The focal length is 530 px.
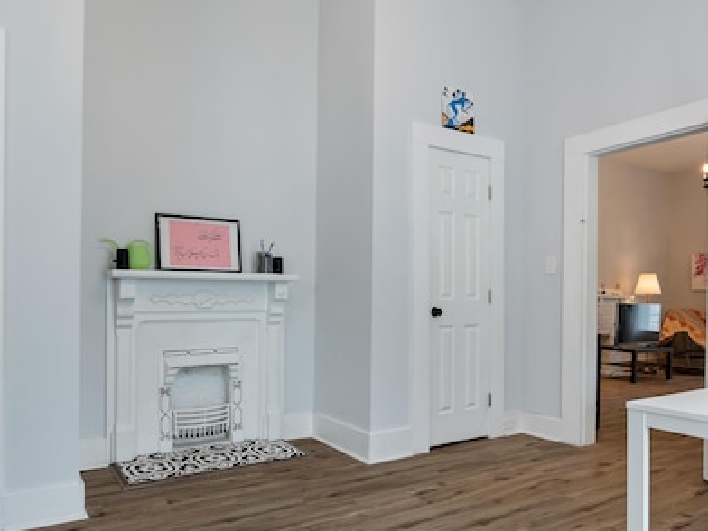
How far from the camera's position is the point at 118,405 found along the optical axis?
310 cm

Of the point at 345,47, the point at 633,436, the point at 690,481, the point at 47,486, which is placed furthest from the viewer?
the point at 345,47

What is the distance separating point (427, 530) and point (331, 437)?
4.73 feet

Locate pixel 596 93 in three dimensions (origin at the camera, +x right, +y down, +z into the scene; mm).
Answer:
(1656, -1175, 3919)

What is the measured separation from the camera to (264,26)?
12.7 ft

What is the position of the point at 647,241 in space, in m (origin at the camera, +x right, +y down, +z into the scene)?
(4.44, -0.34, 8.56)

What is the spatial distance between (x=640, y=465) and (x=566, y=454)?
217cm

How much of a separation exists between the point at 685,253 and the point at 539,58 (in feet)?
19.3

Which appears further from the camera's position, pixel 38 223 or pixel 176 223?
pixel 176 223

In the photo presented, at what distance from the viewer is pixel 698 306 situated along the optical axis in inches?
332

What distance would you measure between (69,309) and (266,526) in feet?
4.36

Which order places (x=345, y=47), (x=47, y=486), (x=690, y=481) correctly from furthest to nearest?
(x=345, y=47)
(x=690, y=481)
(x=47, y=486)

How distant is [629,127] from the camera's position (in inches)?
145

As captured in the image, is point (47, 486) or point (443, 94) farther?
point (443, 94)

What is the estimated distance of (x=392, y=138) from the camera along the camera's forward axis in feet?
11.6

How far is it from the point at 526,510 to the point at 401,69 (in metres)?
2.73

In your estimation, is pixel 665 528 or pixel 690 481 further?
pixel 690 481

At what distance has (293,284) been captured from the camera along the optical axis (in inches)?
154

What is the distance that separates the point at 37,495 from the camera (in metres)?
2.16

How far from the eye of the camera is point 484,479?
3.00m

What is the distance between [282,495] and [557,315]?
2406 mm

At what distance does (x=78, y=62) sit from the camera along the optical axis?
2399 mm

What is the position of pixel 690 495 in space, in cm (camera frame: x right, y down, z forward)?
(174, 121, 284)
